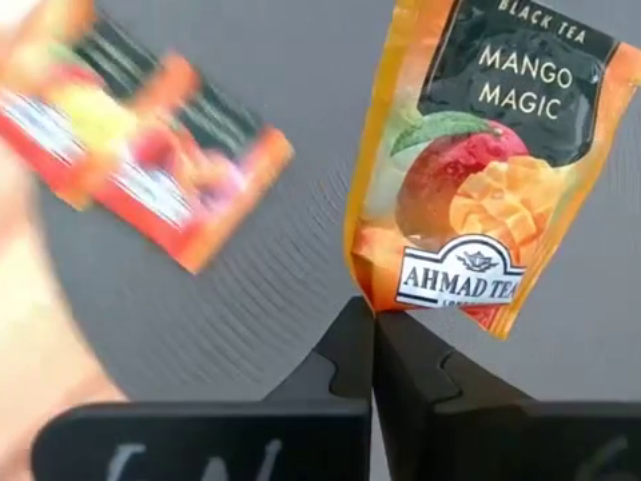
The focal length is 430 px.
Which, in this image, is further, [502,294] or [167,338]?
[167,338]

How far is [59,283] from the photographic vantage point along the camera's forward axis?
18.7 centimetres

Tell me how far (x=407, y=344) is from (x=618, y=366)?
0.221 metres

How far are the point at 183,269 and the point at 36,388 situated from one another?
7.7 centimetres

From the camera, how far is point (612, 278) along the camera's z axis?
0.237 meters

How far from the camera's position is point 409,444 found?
6.9 cm

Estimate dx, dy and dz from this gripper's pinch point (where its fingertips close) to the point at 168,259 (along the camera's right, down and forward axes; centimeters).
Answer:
(-8.1, -1.1, 8.6)

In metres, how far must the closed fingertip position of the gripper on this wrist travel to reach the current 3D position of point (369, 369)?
0.041

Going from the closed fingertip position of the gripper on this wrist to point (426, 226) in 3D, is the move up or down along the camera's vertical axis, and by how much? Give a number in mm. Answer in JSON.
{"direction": "up", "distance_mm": 23}

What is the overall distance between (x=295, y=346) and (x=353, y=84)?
13.4 cm

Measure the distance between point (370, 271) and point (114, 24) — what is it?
18.8 cm

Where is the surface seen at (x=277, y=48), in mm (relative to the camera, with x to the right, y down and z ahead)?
(-22, -96, 218)

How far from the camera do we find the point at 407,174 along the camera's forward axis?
0.091 meters

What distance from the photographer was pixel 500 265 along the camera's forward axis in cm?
9.7

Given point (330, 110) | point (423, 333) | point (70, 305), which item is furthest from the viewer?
point (330, 110)

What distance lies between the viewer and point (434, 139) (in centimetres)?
8.9

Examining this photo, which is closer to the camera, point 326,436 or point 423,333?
point 326,436

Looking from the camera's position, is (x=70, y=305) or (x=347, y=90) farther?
(x=347, y=90)

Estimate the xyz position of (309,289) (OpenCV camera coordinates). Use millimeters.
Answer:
(-5, 23, 205)

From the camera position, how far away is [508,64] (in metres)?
0.086

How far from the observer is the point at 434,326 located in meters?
0.214

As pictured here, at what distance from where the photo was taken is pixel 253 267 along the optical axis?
0.661 feet

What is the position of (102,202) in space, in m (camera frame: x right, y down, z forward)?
(-0.095, -0.017, 0.190)

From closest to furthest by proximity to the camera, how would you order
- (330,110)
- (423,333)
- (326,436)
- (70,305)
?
(326,436) < (423,333) < (70,305) < (330,110)

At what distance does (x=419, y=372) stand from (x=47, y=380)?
0.589 ft

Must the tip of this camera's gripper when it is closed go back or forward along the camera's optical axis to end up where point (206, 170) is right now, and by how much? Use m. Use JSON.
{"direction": "forward", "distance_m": 0.091}

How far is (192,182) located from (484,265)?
0.470 ft
